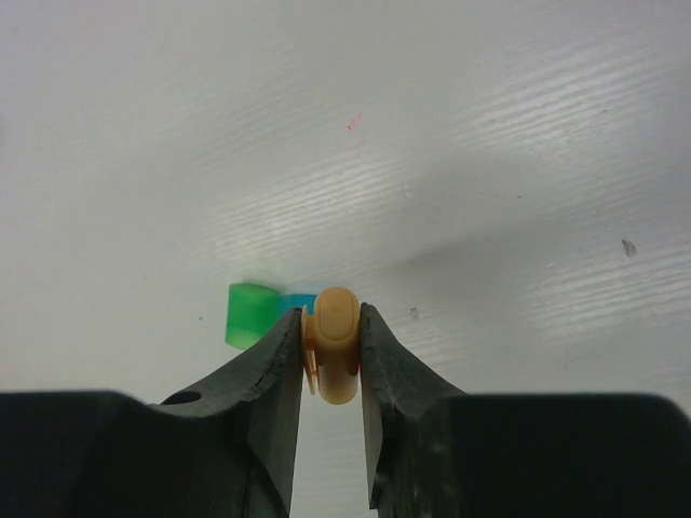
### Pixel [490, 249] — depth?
0.184 metres.

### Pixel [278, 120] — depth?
0.204 metres.

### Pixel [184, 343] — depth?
0.247 metres.

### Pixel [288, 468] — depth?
0.108 metres.

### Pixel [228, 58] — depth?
0.206 metres.

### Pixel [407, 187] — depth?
0.191 metres.

